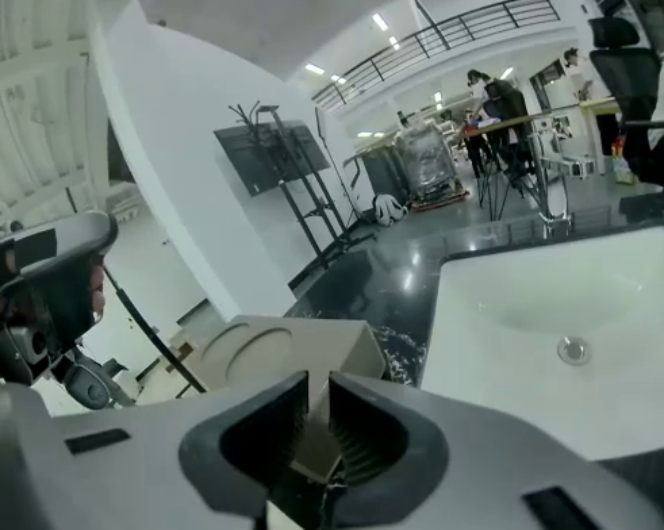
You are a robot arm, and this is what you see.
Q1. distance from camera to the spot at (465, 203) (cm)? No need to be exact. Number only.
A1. 214

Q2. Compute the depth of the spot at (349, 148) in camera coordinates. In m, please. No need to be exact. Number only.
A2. 3.58

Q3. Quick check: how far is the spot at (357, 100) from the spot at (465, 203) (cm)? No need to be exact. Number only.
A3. 442

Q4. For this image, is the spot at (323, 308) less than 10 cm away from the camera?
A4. No.

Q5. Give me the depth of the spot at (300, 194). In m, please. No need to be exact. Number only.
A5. 2.12

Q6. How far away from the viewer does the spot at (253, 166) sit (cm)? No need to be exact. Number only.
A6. 159

